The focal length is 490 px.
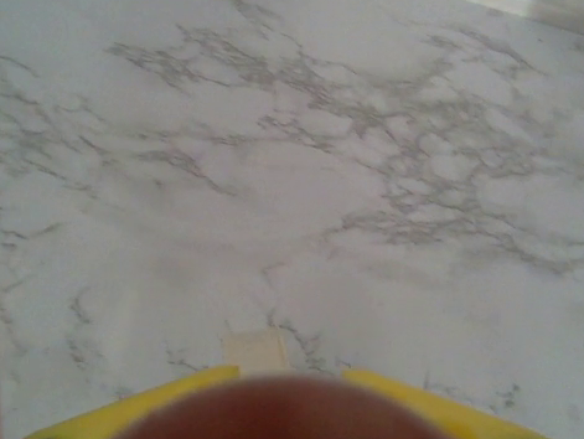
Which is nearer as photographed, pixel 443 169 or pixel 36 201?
pixel 36 201

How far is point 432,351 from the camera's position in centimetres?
28.0

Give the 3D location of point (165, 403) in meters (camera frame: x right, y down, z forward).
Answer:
(-0.020, 0.029, 0.077)

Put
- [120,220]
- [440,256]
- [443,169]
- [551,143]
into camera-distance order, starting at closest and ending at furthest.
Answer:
1. [120,220]
2. [440,256]
3. [443,169]
4. [551,143]

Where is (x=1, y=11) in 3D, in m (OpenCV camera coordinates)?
(-0.201, -0.143, 0.328)

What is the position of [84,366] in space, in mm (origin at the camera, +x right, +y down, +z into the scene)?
(-101, 72, 238)

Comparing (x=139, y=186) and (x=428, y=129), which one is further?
(x=428, y=129)

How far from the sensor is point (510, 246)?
12.82 inches

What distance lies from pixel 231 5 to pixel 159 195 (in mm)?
180

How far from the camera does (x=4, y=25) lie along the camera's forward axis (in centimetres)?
32.3

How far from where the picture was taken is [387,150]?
0.34 meters

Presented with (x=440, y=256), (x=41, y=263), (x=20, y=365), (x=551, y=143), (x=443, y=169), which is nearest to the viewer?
(x=20, y=365)

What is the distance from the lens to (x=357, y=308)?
0.28m

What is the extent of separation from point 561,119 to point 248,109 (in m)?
0.26

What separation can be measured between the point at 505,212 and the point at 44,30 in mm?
342

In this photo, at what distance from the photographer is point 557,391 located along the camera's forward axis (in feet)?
0.93

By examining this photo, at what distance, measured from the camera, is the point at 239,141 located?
0.32 m

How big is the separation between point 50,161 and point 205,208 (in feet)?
0.31

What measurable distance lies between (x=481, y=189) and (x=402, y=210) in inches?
2.64

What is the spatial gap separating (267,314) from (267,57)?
0.19 metres

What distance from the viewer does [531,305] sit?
30.8 centimetres

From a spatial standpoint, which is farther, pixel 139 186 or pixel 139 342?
pixel 139 186

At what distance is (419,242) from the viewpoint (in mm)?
312
